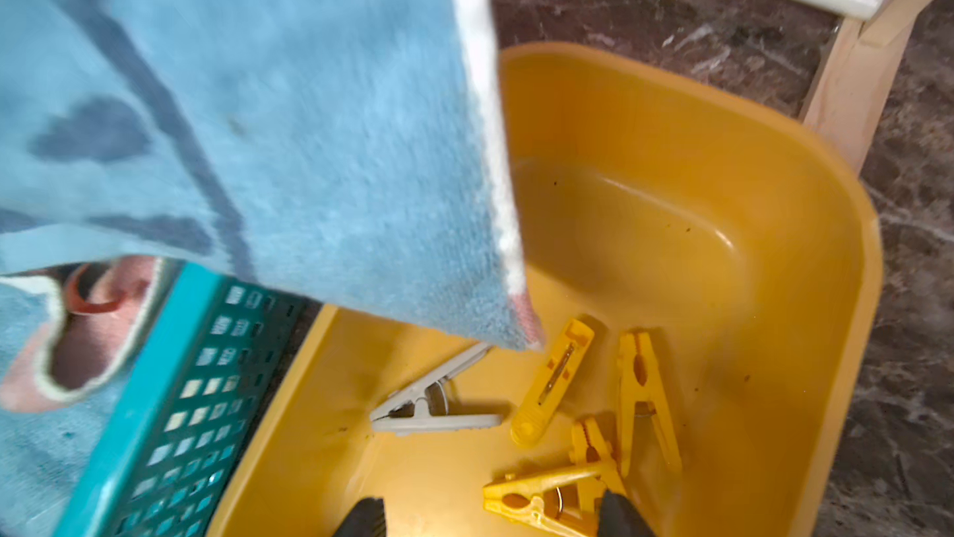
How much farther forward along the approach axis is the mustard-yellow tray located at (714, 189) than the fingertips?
120 mm.

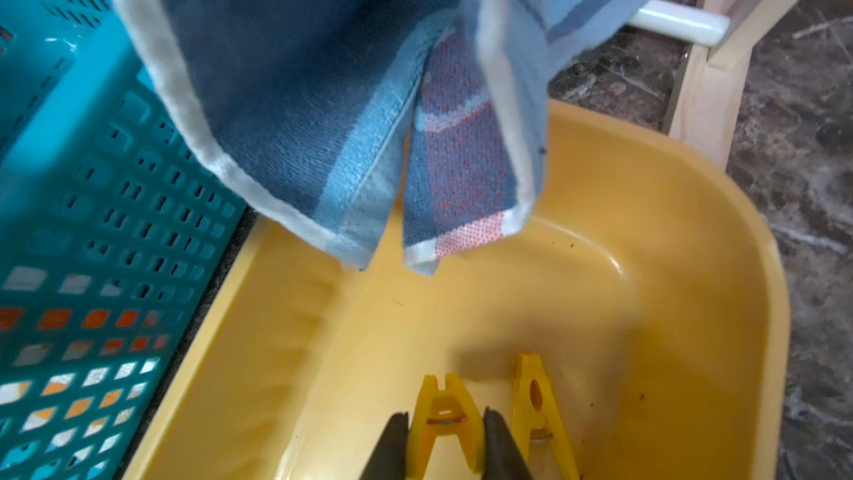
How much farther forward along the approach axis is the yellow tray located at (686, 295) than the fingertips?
39 mm.

